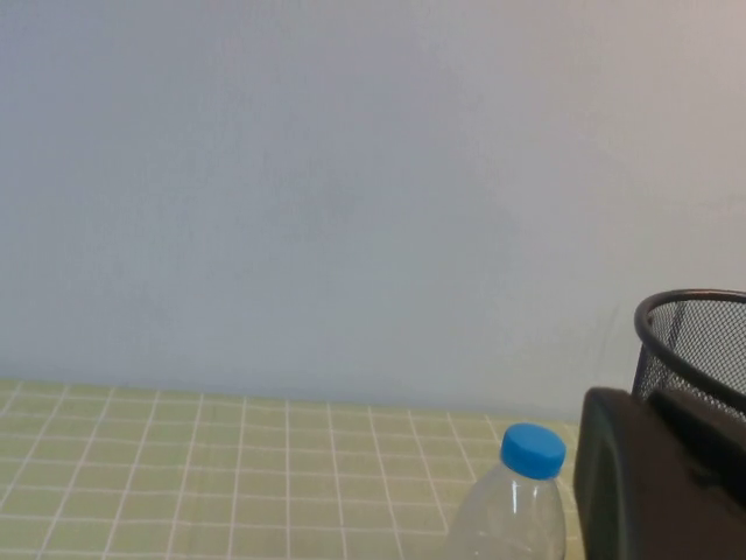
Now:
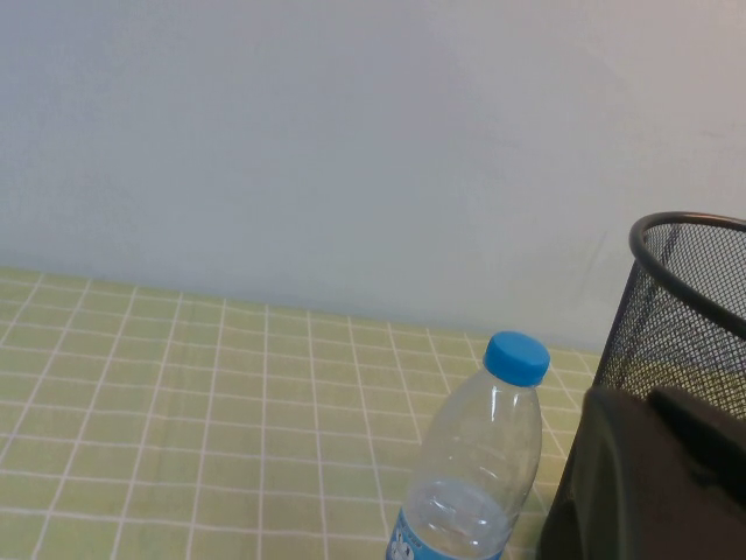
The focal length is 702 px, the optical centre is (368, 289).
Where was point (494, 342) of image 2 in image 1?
[509, 436]
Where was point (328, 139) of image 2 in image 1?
[337, 235]
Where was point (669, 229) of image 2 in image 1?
[674, 307]
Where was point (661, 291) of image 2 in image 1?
[670, 373]
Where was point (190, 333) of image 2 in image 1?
[212, 433]
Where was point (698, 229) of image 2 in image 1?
[703, 304]
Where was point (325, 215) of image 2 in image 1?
[339, 307]
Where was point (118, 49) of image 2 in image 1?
[135, 168]
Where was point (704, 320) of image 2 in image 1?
[715, 401]
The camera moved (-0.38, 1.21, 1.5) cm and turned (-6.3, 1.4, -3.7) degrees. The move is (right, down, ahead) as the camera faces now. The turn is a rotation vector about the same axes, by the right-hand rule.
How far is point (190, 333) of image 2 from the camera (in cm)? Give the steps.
Same point in image 1: (212, 433)
Lens distortion: small
Without the rotation = (212, 433) rotated by (6.3, -1.4, 3.7) degrees = (190, 344)
Parallax in y = 344 − 333 = 11 px
Pixels from centre = 344 − 289 = 55 px
Depth = (focal length × move down − pixels from centre × move ahead) / parallax = (702 × 1.21 − 55 × 1.5) / 11 = (849.42 − 82.5) / 11 = 766.92 / 11 = 69.7 cm
